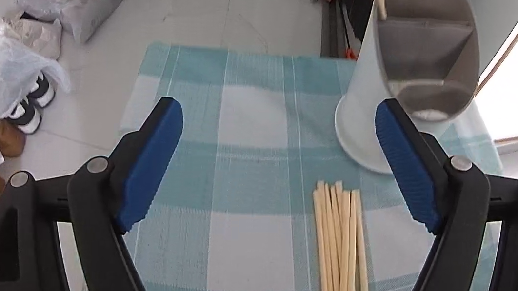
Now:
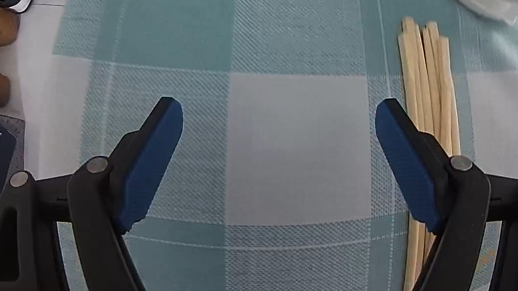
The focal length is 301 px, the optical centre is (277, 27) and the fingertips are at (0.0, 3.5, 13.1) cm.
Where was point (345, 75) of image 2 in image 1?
[277, 215]
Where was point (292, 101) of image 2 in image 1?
[244, 229]
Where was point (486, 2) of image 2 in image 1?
[378, 164]
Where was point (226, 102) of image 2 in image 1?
[208, 228]
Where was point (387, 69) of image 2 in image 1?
[304, 213]
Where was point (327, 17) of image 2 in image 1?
[268, 182]
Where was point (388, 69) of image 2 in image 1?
[305, 213]
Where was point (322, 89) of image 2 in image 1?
[263, 223]
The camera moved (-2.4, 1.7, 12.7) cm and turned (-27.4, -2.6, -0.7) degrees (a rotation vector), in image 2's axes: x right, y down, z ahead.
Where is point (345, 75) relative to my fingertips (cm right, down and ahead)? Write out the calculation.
In image 1: (277, 215)
Lens distortion: large, but it mostly cancels out here
Without the rotation = (277, 215) rotated by (27.4, 2.6, 0.7) degrees = (289, 51)
Parallax in x = 289 - 345 = -56 px
Pixels from centre = 289 - 277 = 12 px
Depth = (focal length · move right - pixels from centre · move ahead) / parallax = (301 · (-2.4) - 12 · 12.7) / (-56) = (-722.4 - 152.4) / (-56) = -874.8 / (-56) = 15.6 cm
Right of the camera = (x - centre x) · depth / focal length = (345 - 277) · 15.6 / 301 = 3.5 cm
Down from the camera = (y - centre y) · depth / focal length = (75 - 27) · 15.6 / 301 = 2.5 cm
From the fingertips = (right, down, depth) - fingertips = (3.5, 2.5, 15.6) - (0.0, 3.5, 13.1) = (3.5, -1.0, 2.5) cm
Between the fingers? no
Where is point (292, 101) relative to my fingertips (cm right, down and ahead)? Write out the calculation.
In image 1: (244, 229)
Lens distortion: too large to triangulate
Depth by eye ≈ 14.2 cm
Right of the camera = (x - centre x) · depth / focal length = (292 - 277) · 14.2 / 301 = 0.7 cm
Down from the camera = (y - centre y) · depth / focal length = (101 - 27) · 14.2 / 301 = 3.5 cm
From the fingertips = (right, down, depth) - fingertips = (0.7, 3.5, 14.2) - (0.0, 3.5, 13.1) = (0.7, 0.0, 1.1) cm
Between the fingers? maybe
